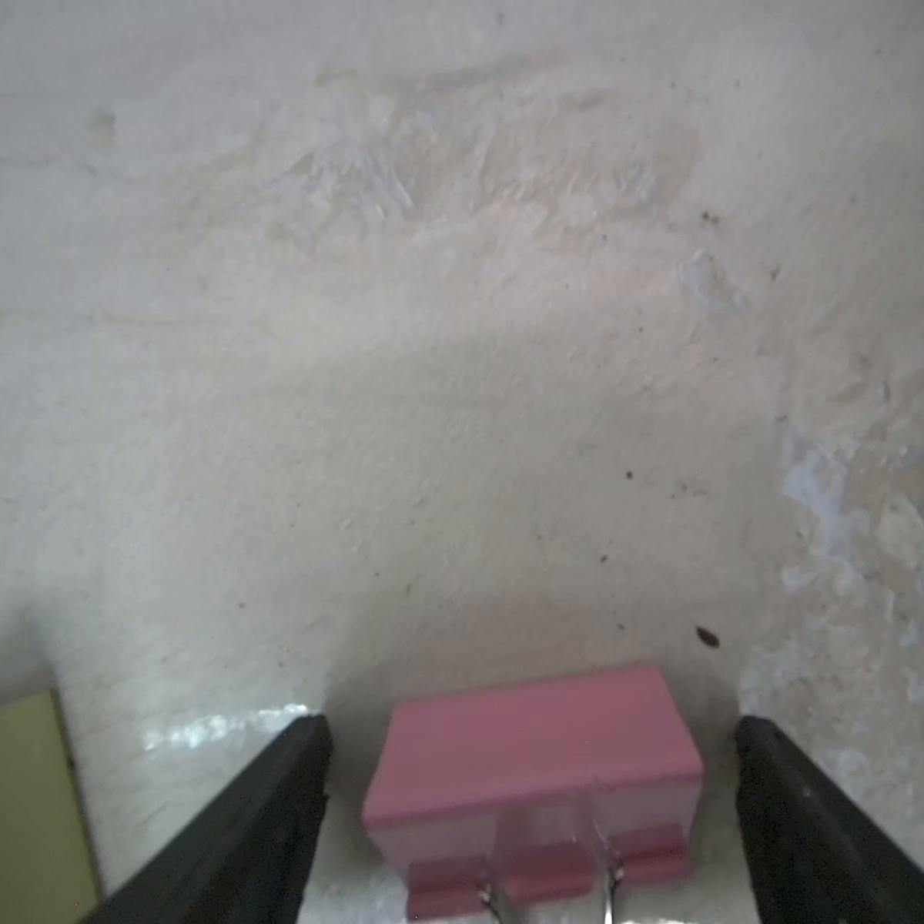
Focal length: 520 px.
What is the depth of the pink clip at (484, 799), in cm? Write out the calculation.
Actual size ≈ 5.2 cm
Edges: (362, 819), (703, 766)
Apparent size = √((703 - 362)² + (819 - 766)²) = 345 px
Depth = focal length × actual size / apparent size = 520 × 5.2 / 345 = 7.8 cm
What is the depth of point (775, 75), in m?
0.112
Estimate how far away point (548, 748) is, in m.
0.084
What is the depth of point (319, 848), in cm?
9.8
